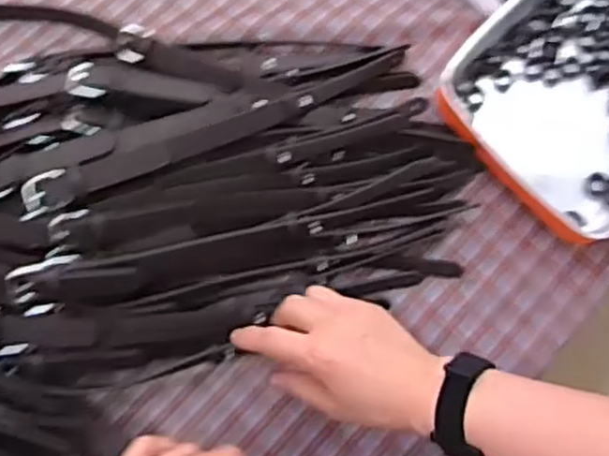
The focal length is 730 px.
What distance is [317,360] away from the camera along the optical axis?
502mm

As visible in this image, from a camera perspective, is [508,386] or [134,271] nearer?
[508,386]

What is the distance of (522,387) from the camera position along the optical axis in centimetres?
45.2

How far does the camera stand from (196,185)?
57.2 cm

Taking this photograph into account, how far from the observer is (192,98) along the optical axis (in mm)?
589

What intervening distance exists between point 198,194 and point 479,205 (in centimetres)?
23.2

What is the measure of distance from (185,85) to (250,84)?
0.174ft

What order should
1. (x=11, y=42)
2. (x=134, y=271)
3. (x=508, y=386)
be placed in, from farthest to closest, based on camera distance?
(x=11, y=42) > (x=134, y=271) > (x=508, y=386)

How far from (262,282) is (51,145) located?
0.644 ft

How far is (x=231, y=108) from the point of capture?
585mm

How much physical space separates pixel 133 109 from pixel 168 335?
0.18 m

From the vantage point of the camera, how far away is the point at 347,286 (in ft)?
2.00

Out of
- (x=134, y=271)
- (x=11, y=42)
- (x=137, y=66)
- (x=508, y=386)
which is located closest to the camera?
(x=508, y=386)

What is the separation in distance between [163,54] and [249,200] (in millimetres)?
141

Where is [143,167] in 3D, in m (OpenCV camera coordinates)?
(-0.122, -0.048, 0.564)

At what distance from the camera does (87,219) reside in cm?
54.7

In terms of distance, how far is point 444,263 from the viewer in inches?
23.66

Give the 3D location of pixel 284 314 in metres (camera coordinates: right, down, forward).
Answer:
(-0.014, 0.060, 0.539)

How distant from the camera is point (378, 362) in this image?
49.5 centimetres

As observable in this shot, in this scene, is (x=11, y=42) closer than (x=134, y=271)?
No

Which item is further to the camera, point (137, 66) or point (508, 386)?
point (137, 66)

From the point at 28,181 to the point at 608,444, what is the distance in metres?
0.43

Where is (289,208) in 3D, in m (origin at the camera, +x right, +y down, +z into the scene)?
(-0.012, -0.017, 0.584)
